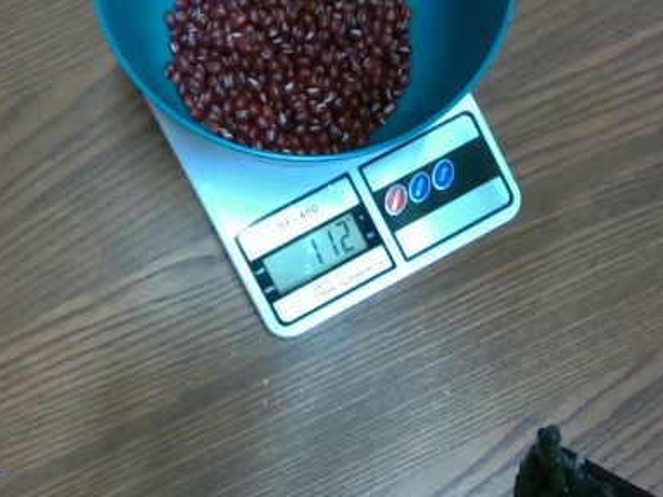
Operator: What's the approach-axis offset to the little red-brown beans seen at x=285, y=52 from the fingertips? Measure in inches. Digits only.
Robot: 8.2
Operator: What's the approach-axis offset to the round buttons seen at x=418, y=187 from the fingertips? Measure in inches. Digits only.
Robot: 8.3
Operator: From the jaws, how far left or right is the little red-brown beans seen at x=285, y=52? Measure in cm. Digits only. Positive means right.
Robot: 1.1
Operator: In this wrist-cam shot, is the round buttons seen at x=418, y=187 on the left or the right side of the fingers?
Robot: right
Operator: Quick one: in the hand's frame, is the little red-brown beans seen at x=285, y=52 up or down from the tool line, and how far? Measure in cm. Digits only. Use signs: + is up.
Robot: 4.9
